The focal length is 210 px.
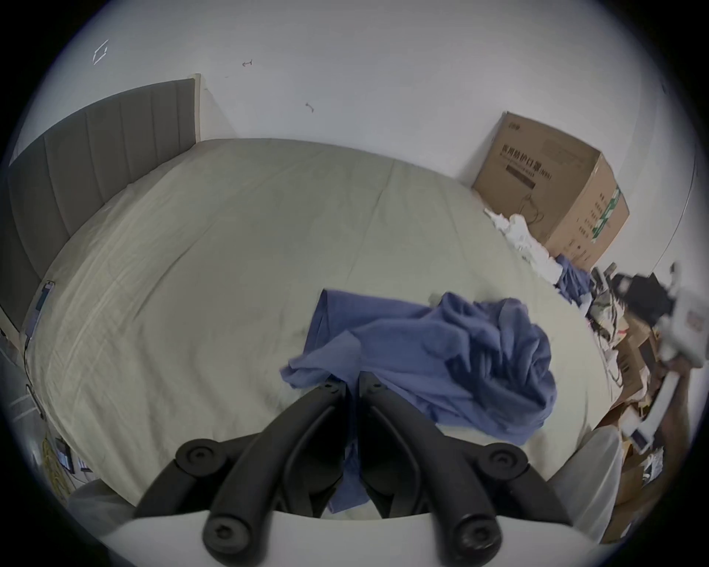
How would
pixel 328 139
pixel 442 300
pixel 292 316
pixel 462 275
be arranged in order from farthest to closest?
pixel 328 139 > pixel 462 275 > pixel 442 300 > pixel 292 316

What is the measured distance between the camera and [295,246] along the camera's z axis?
321 millimetres

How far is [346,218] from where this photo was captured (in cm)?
40.6

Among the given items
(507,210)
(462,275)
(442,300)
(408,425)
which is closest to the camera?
(408,425)

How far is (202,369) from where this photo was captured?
170mm

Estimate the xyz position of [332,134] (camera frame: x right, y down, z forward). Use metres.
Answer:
(-0.103, -0.704, 0.824)

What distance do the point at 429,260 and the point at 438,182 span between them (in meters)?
0.62

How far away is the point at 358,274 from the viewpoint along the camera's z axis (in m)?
0.31

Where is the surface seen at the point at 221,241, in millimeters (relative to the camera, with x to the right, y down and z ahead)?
(-215, -69, 292)

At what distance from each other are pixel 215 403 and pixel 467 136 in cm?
129.2

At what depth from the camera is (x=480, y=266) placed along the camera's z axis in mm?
417

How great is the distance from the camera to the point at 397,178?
66.0cm

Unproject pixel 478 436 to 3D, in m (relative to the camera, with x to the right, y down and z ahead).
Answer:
(0.147, 0.182, 0.177)

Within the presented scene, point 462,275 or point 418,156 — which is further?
point 418,156

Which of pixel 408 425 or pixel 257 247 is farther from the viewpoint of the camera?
pixel 257 247

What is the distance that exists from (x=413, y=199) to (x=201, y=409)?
63.5 cm

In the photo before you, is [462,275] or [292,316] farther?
[462,275]

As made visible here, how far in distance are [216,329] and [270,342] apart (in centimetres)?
6.8

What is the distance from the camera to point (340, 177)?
550 millimetres

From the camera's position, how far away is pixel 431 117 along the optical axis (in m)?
0.74

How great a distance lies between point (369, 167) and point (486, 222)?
0.46 m

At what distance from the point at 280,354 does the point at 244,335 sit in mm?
47

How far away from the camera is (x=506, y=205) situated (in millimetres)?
741
